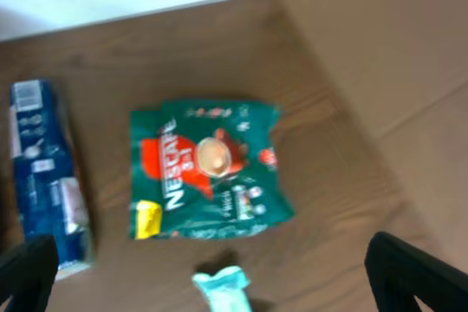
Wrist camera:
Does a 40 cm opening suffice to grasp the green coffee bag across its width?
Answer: yes
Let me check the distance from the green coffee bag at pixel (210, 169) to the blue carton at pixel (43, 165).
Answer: approx. 21.7 cm
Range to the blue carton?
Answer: approx. 36.3 cm
